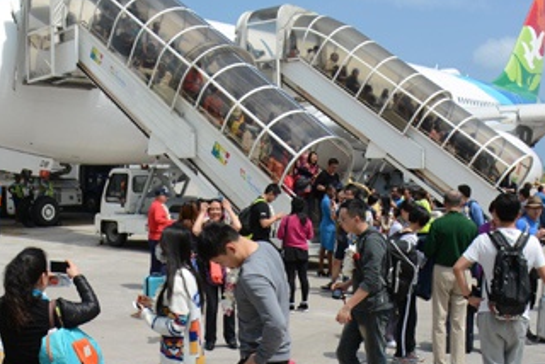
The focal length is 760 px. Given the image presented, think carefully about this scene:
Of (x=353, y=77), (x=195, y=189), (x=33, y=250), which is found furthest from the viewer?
(x=353, y=77)

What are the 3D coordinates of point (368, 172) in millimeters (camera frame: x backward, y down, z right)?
(-21540, -267, 2691)

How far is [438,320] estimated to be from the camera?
7166mm

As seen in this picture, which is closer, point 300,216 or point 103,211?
point 300,216

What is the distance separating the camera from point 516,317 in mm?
5436

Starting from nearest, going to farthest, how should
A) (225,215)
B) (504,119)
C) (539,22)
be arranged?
(225,215) → (504,119) → (539,22)

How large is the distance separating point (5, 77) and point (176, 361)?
14.7 metres

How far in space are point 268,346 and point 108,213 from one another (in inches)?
479

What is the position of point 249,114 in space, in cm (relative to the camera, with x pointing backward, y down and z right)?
(-1403, -124, -43)

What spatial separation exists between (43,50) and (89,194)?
7.62 m

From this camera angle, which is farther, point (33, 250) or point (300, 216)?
point (300, 216)

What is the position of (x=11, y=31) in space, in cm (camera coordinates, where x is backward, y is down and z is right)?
(-1784, -359, -622)

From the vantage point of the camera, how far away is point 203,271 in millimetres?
7537

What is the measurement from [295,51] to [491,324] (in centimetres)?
1454

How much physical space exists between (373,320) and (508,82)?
36148 millimetres

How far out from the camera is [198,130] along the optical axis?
14.7 m

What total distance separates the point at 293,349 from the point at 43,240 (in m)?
10.4

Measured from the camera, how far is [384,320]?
5459 mm

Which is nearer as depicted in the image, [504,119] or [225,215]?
[225,215]

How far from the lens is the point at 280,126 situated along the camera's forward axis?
13.8 metres

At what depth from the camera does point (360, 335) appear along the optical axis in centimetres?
555

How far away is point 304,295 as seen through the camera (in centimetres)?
1007

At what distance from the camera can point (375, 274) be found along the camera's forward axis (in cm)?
532
